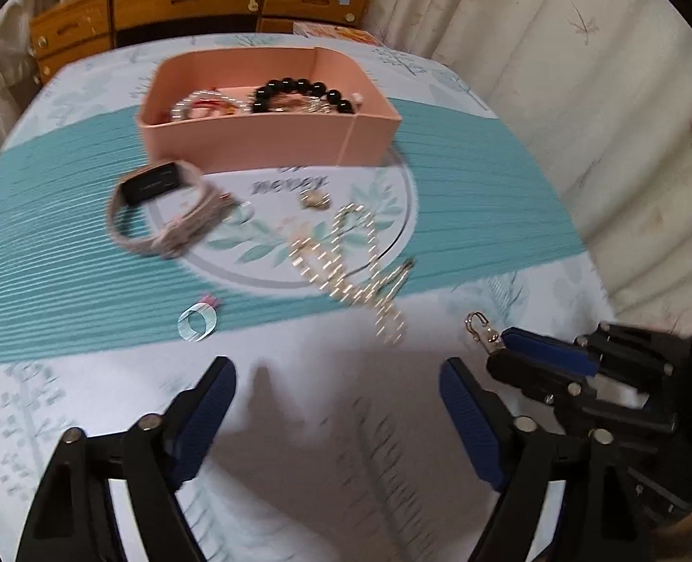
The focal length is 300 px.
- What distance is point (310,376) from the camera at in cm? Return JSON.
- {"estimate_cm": 14.5}
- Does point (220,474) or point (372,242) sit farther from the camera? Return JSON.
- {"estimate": "point (372,242)"}
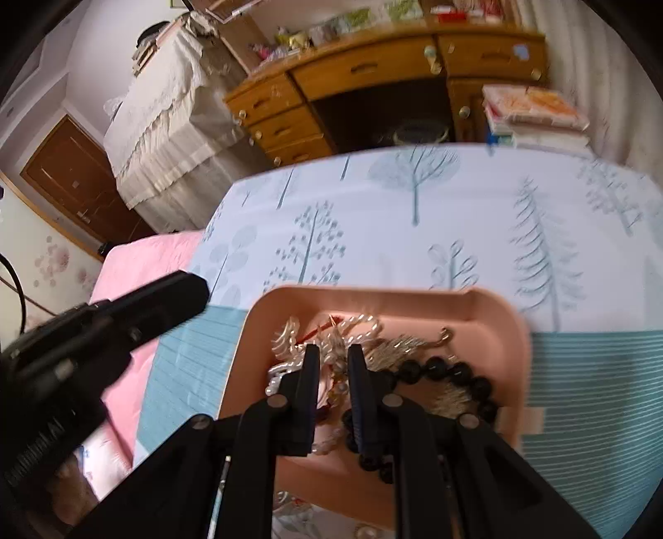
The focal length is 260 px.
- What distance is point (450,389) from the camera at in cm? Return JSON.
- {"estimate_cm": 12.7}
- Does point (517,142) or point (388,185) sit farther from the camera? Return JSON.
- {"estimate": "point (517,142)"}
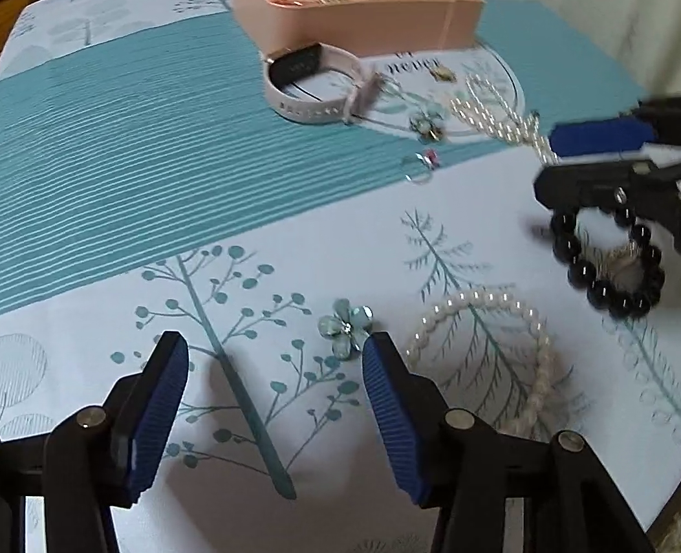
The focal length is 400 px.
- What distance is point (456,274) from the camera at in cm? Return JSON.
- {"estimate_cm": 17.4}
